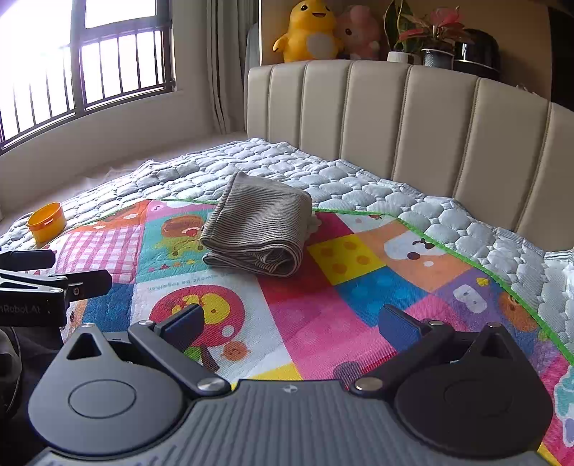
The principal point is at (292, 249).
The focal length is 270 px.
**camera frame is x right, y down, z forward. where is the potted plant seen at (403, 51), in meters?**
(0.423, -0.718, 0.739)

